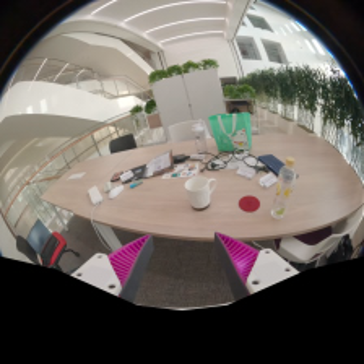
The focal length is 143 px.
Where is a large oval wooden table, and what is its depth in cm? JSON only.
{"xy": [155, 208], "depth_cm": 62.4}
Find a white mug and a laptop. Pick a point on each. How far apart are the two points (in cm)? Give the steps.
White mug: at (200, 192), depth ~ 50.5 cm
Laptop: at (156, 168), depth ~ 93.4 cm
Difference across the image ~ 26.6 cm
Depth difference = 93.4 - 50.5 = 42.9 cm
Straight-line distance = sqrt(difference across the image**2 + depth difference**2) = sqrt(26.6**2 + 42.9**2) = 50.5 cm
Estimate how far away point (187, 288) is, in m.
0.864
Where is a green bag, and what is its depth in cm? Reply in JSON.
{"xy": [231, 129], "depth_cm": 82.3}
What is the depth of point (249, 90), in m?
2.403
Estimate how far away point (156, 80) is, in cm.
265.9
